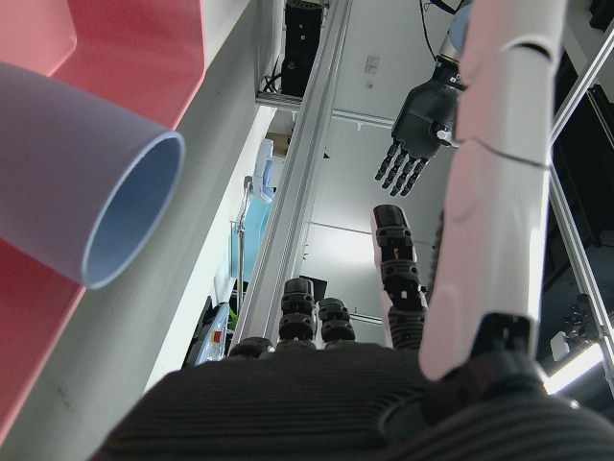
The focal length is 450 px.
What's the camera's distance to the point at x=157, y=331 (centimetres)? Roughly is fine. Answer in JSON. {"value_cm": 69}
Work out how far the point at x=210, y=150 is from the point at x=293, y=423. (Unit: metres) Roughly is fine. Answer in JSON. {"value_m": 0.77}
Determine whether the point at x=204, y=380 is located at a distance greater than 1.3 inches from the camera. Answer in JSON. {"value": true}
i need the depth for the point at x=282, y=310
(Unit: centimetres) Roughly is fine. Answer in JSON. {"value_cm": 24}
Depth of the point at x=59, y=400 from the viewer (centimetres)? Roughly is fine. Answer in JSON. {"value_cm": 44}
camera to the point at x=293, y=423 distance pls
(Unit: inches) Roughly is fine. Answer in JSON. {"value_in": 3}
